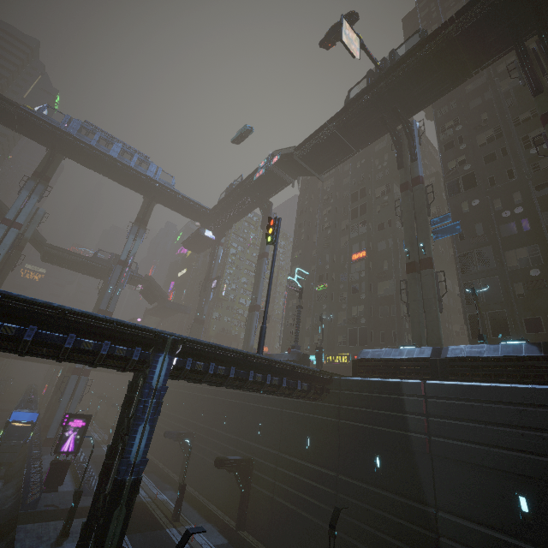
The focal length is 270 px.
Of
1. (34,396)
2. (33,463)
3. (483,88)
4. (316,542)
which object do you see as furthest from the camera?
(34,396)

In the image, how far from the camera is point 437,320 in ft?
67.7

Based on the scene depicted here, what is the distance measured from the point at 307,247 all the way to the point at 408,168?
21085 millimetres

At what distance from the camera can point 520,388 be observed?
1262cm

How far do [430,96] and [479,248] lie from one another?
50.5 ft

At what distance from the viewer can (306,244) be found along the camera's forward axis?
4675 centimetres

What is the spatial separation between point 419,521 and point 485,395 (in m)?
7.12

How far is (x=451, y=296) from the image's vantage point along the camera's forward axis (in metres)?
42.2

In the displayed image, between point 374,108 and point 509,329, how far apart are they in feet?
78.2

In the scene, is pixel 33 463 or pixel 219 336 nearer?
pixel 33 463

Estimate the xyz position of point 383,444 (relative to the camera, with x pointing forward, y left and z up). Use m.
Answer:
(16.47, -6.56, -10.27)

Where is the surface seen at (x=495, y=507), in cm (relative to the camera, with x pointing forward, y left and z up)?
(1202, -971, -1024)

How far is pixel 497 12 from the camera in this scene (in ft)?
67.4

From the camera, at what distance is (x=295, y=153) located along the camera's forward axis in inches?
1389

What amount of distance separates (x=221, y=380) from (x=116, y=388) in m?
69.9

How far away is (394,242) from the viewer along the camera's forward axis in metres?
34.4

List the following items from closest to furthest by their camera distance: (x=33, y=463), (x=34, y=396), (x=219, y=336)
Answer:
(x=33, y=463), (x=34, y=396), (x=219, y=336)

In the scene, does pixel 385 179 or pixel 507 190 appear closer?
pixel 507 190

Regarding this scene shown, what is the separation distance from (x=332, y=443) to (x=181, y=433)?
20665 millimetres

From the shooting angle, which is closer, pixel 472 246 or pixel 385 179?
pixel 472 246

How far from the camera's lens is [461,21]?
21516mm

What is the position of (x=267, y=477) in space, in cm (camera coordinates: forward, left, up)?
(2219, 52, -1647)

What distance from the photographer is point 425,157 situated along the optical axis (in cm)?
5178
